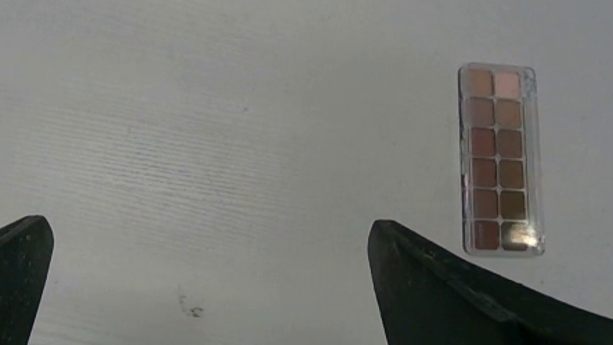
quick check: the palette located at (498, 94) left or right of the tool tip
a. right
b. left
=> a
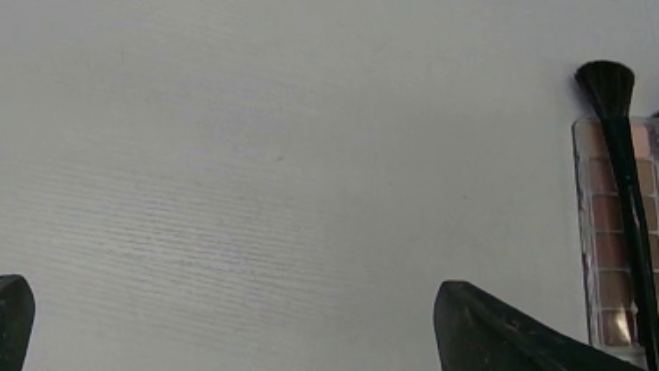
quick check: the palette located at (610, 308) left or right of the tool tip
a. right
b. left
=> a
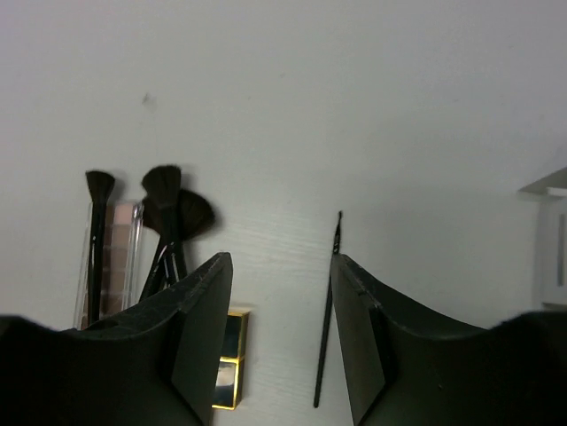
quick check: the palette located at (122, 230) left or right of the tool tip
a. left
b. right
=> a
